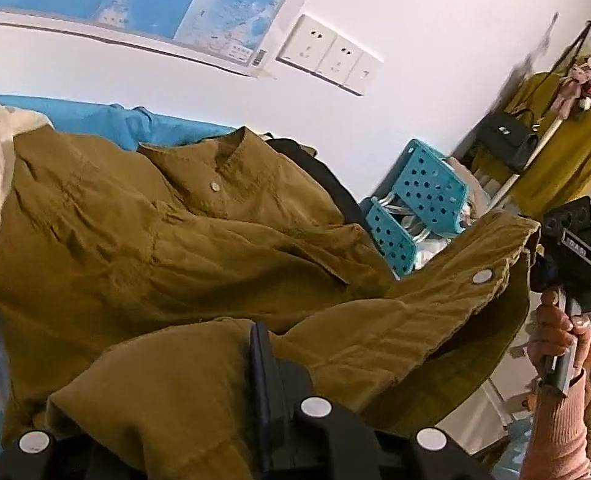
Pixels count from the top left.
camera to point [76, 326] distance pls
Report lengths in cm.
21.6 cm
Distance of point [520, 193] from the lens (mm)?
1079 mm
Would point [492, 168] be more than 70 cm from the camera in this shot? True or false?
true
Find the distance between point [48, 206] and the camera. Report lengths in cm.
22.0 cm
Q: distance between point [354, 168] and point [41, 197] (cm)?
79.4 cm
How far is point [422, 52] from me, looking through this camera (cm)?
73.5 cm
